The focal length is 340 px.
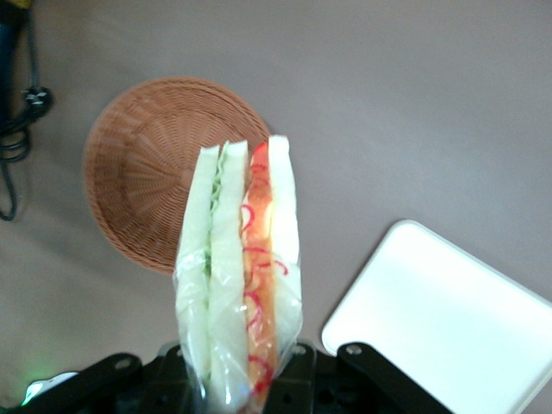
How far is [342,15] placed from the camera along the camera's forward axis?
0.500 meters

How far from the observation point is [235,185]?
0.141 meters

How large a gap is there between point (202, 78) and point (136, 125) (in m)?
0.125

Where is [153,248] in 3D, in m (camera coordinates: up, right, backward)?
(-0.059, -0.197, -0.527)

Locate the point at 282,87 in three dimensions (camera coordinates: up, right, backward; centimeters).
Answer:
(19.3, 0.6, -51.9)

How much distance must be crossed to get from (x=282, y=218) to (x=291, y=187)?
0.060ft

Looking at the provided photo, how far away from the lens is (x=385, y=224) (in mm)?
548

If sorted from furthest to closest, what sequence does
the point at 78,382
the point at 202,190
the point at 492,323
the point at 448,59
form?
the point at 492,323, the point at 448,59, the point at 202,190, the point at 78,382

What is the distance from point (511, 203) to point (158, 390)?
0.607 m

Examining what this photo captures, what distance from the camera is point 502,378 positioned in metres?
0.581

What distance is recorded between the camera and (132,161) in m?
0.531

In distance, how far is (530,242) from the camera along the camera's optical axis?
0.544 meters

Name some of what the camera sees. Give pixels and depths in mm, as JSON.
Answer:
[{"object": "sandwich", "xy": [241, 276], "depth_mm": 116}]

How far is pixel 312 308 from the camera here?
22.63 inches

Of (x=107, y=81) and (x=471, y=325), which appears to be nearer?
(x=107, y=81)

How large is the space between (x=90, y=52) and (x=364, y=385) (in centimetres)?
60.8

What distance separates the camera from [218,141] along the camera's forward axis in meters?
0.528

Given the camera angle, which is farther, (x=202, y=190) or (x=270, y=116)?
(x=270, y=116)
